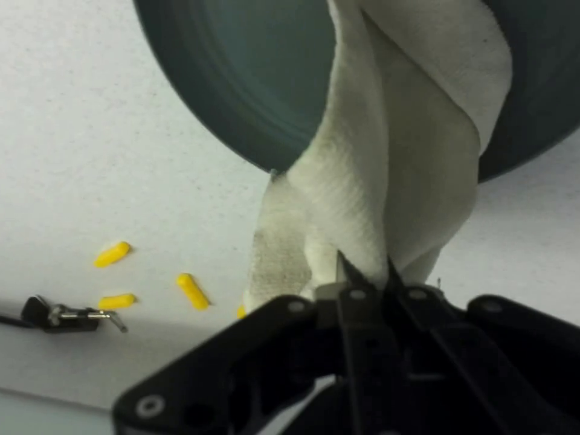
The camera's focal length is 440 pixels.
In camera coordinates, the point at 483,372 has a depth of 8.9 cm.
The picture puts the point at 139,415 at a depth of 8.2 cm.
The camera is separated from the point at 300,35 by 26.0 cm.
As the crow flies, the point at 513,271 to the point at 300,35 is 26.3 cm.
